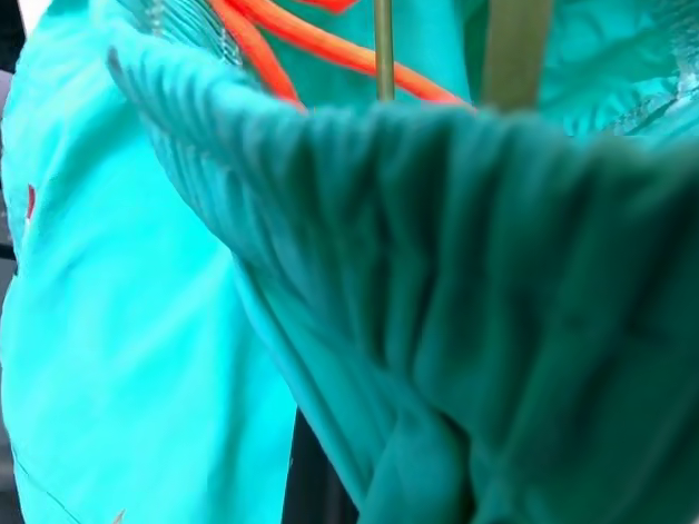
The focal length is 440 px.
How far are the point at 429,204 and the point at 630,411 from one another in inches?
1.62

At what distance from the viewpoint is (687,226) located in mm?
55

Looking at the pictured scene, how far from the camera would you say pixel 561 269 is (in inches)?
2.49

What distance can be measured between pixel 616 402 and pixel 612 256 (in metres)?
0.021

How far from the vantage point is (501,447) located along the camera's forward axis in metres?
0.069

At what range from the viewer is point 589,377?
0.063 m

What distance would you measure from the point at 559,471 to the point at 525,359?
0.017m

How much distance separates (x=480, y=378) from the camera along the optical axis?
70mm

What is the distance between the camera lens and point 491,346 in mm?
69

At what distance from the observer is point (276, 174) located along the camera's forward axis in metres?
0.078

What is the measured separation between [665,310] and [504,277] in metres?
0.021

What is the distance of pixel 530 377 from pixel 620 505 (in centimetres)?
2.2

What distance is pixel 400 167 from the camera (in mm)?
69

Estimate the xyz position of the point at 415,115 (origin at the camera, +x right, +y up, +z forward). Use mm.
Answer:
(10, 22, 67)

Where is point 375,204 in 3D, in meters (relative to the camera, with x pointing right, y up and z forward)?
(0.004, 0.010, 0.073)

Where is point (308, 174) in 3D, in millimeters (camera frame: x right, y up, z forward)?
(-7, 15, 76)

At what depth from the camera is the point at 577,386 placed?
2.51 inches

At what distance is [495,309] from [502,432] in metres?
0.019
